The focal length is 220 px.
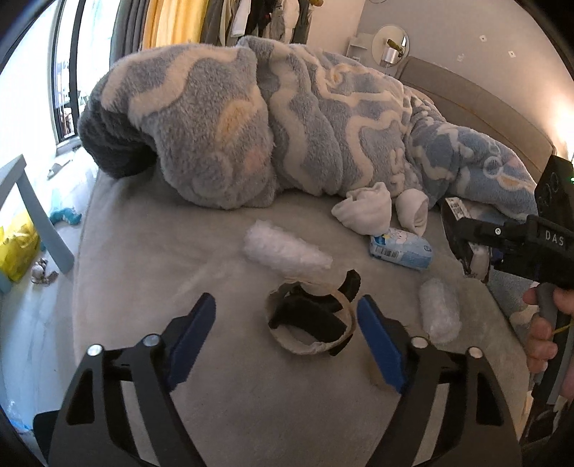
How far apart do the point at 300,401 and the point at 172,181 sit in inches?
6.94

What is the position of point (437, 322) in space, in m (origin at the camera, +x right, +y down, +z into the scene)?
(0.127, 0.070, 0.142)

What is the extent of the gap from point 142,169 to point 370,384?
31.0cm

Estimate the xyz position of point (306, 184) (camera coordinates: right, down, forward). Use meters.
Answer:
(0.023, -0.060, 0.238)

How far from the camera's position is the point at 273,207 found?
23.9 centimetres

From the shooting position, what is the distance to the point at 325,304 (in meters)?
0.144

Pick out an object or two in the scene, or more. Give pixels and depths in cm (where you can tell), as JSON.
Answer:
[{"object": "thick blue-and-white fleece blanket", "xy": [287, 118], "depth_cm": 18.7}, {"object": "grey table leg", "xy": [38, 215]}, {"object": "beige tape ring", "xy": [311, 323]}, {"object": "blue-and-white tissue packet", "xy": [401, 250], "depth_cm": 20.8}, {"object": "grey bed", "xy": [222, 395], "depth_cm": 9.5}, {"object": "yellow bag", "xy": [18, 248]}]

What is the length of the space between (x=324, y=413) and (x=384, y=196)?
8.34 inches

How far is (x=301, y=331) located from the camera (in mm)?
137

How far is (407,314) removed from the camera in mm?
165

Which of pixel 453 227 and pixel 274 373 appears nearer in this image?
pixel 274 373

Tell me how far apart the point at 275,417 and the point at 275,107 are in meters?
0.241

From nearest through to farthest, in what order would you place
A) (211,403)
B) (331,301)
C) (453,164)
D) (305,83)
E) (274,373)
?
(211,403) < (274,373) < (331,301) < (305,83) < (453,164)

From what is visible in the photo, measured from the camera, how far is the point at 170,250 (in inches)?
6.34

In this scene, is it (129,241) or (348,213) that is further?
(348,213)

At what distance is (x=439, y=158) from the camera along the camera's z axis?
0.278 meters

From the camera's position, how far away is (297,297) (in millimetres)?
129

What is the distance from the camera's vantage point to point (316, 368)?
118mm
